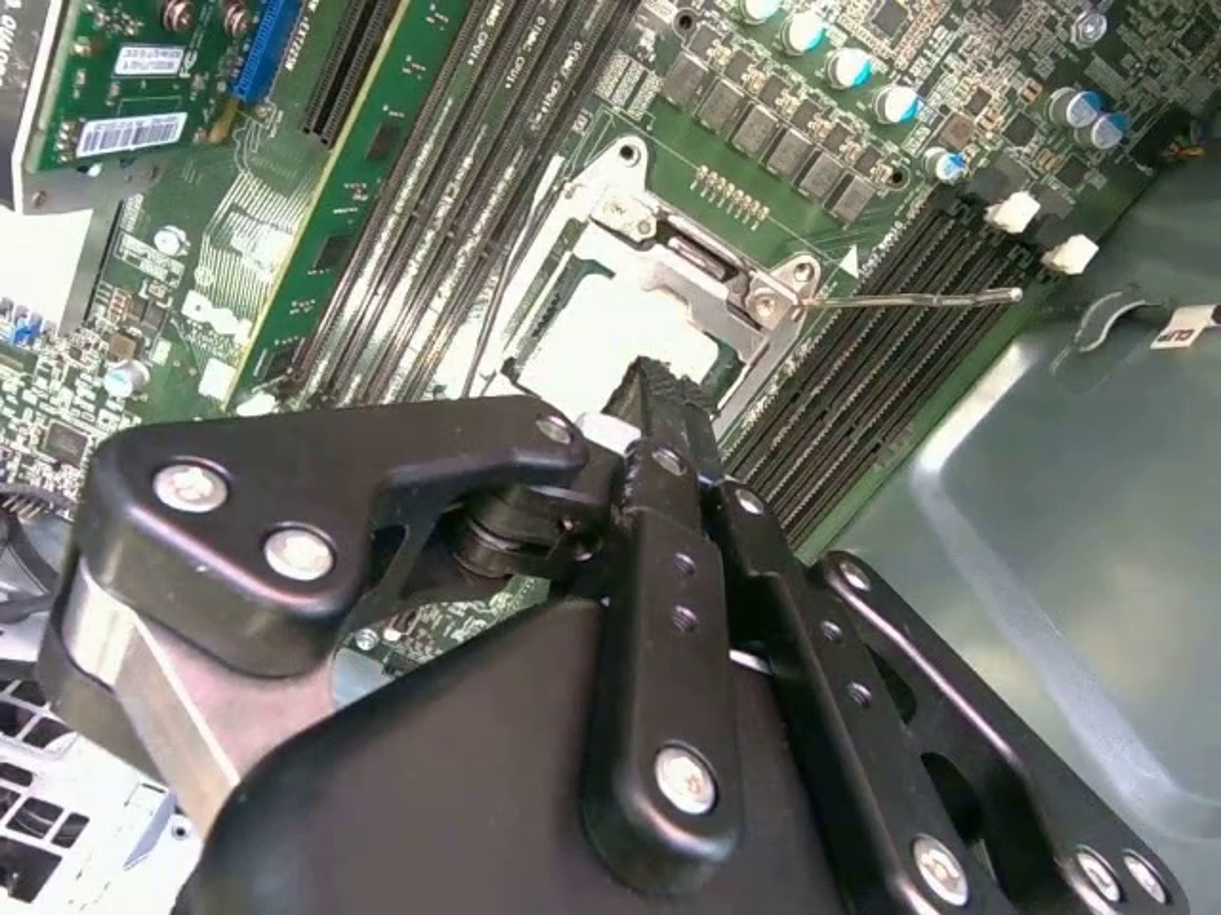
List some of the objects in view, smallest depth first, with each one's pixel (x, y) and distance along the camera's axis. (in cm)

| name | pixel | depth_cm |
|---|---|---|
| green expansion card | [126, 77] | 13.5 |
| black memory slot | [363, 25] | 17.2 |
| silver capacitor | [804, 33] | 17.2 |
| blue connector | [266, 56] | 17.5 |
| silver capacitor | [846, 67] | 17.5 |
| silver capacitor | [893, 105] | 17.9 |
| silver capacitor | [1067, 107] | 17.9 |
| black memory slot | [580, 52] | 18.0 |
| white connector | [1012, 216] | 18.0 |
| green motherboard | [350, 206] | 18.1 |
| silver capacitor | [1109, 130] | 18.1 |
| white connector | [1071, 258] | 18.5 |
| silver capacitor | [945, 166] | 18.6 |
| silver capacitor | [123, 380] | 21.1 |

